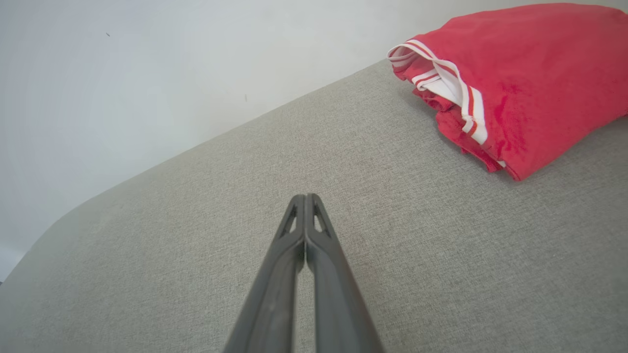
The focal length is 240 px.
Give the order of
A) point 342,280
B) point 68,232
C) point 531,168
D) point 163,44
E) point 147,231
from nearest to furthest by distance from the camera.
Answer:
point 342,280 < point 531,168 < point 147,231 < point 68,232 < point 163,44

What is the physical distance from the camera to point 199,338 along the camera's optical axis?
18.6 centimetres

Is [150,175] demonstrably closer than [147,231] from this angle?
No

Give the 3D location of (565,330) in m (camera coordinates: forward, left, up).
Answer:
(0.119, -0.133, -0.071)

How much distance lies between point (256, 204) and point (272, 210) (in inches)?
0.93

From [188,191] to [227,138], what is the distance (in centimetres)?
13.4

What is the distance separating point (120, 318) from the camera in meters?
0.227

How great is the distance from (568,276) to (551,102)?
118 mm

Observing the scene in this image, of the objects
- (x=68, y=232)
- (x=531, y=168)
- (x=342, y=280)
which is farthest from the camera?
(x=68, y=232)

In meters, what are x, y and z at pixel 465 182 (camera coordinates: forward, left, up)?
(0.187, -0.118, 0.011)

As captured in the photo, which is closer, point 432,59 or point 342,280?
point 342,280

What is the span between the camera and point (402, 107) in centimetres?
27.5

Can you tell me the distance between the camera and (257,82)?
0.576 metres

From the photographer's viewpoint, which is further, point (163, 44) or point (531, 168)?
point (163, 44)

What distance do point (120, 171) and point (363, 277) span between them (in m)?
0.799

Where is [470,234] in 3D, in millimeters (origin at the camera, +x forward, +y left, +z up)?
(163, -106, -26)

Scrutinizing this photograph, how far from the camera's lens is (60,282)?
30.6cm

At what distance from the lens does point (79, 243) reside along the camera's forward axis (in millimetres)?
357

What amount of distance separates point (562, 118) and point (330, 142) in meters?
0.195

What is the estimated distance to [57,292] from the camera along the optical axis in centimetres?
29.4

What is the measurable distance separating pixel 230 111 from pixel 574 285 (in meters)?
0.663

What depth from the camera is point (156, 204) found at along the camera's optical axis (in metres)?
0.341

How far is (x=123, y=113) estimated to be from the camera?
58.6 centimetres
